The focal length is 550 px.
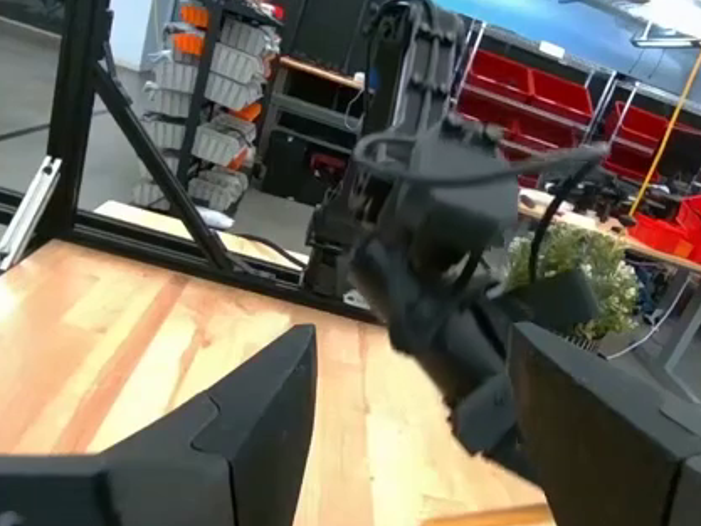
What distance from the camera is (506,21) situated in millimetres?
3603

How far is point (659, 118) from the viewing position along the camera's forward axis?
11.368 feet

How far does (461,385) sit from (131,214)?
603 mm

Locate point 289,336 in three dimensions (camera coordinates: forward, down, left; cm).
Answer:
(9.8, 1.3, 1.1)

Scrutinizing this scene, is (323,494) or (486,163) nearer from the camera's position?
(486,163)

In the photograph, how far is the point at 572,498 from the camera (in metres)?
0.081

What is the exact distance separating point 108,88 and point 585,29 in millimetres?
3817

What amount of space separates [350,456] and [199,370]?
0.532 ft

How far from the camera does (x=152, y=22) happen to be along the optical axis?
373.3 centimetres

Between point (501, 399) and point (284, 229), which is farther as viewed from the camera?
point (284, 229)

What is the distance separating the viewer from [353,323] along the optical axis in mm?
692

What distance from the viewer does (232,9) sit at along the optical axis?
2020 mm

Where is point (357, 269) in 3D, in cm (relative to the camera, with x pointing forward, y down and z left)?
(34.5, 0.4, -0.4)

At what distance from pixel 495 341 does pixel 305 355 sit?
23.7cm

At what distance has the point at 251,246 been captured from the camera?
777 millimetres

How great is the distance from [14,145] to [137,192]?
808 mm

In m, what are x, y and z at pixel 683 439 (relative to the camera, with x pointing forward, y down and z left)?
(0.061, 0.020, -0.038)

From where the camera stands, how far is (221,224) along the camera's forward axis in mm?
2332

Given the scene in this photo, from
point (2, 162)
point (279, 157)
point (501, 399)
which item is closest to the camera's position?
point (501, 399)

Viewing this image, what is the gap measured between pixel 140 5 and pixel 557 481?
13.935ft

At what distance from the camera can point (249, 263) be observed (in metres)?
0.709

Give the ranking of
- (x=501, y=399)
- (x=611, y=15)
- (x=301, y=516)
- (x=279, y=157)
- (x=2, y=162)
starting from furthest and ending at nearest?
(x=611, y=15), (x=279, y=157), (x=2, y=162), (x=301, y=516), (x=501, y=399)
